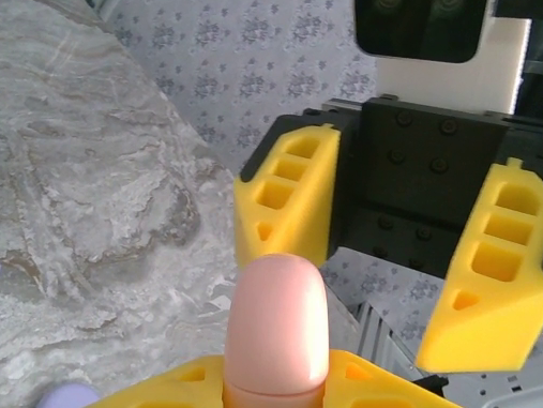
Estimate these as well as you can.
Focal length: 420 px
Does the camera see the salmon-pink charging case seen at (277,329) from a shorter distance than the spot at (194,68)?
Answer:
Yep.
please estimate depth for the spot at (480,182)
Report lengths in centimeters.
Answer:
15.3 centimeters.
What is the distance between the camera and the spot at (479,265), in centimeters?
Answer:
11.3 centimeters.
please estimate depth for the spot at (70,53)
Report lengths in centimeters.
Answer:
57.5 centimeters.
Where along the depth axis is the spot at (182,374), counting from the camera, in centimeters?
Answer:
7.8 centimeters.
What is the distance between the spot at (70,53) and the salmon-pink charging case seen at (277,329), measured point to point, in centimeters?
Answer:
61.6 centimeters.
